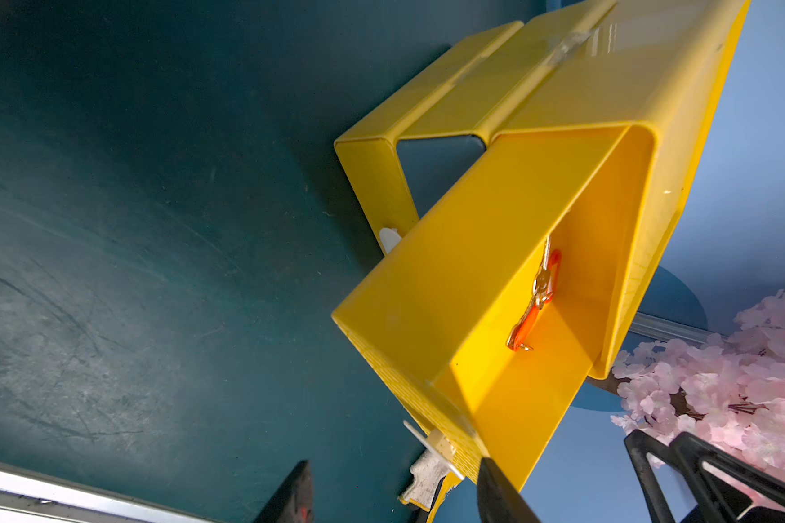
How far am I from the glossy orange-red tag near (528, 327), measured at the fingertips? (Unit: centimetres)
Answer:
21.7 centimetres
